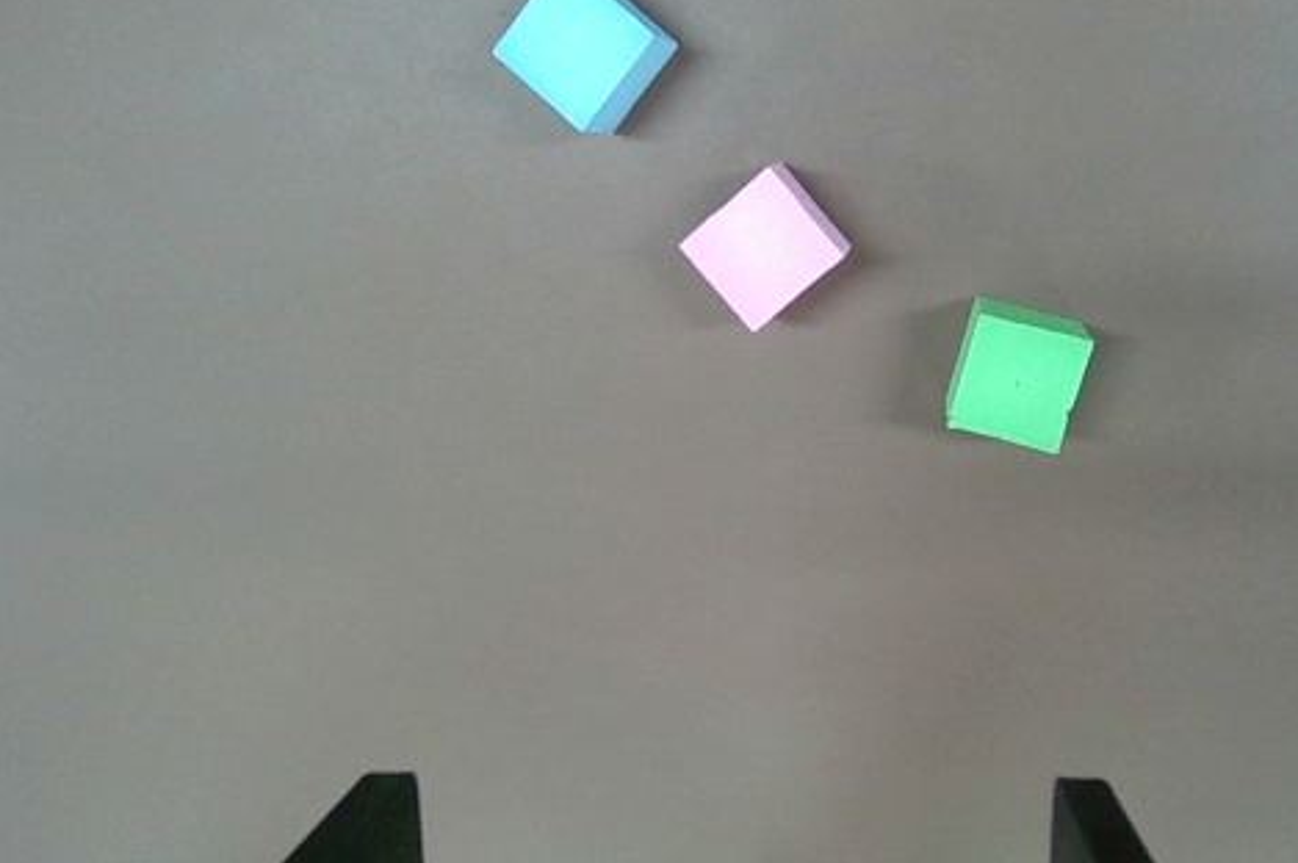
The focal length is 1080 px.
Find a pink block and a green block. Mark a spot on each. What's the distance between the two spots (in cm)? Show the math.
Pink block: at (768, 244), depth: about 54.3 cm
Green block: at (1025, 360), depth: about 54.5 cm
Offset in the image plane: about 14.3 cm
Depth offset = 54.5 - 54.3 = 0.2 cm
Distance = sqrt(offset in the image plane^2 + depth offset^2) = sqrt(14.3^2 + 0.2^2) = 14.3 cm
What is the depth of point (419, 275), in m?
0.625
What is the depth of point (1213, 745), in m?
0.658
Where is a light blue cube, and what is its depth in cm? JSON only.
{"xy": [582, 48], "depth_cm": 52.5}
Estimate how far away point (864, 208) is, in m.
0.592
